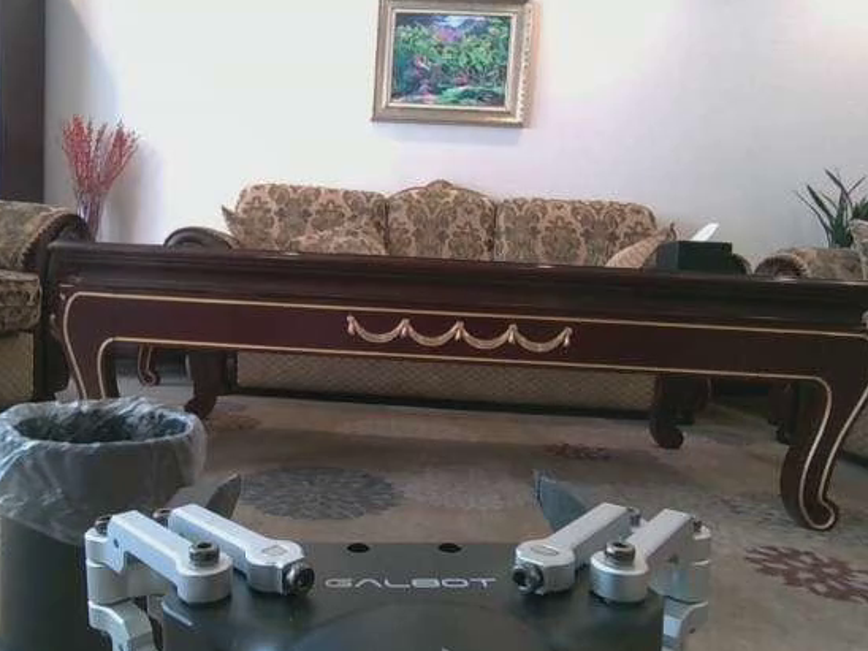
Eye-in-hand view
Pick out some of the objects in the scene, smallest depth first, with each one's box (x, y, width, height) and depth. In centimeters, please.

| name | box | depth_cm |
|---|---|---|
| floral cushion | [605, 225, 73, 44] | 253.3 |
| floral cushion | [291, 230, 95, 25] | 282.3 |
| floral cushion | [494, 198, 163, 68] | 292.2 |
| floral cushion | [388, 181, 108, 79] | 299.7 |
| floral sofa | [166, 181, 509, 231] | 299.7 |
| floral cushion | [223, 184, 162, 66] | 301.3 |
| red dried flower | [62, 116, 77, 117] | 322.7 |

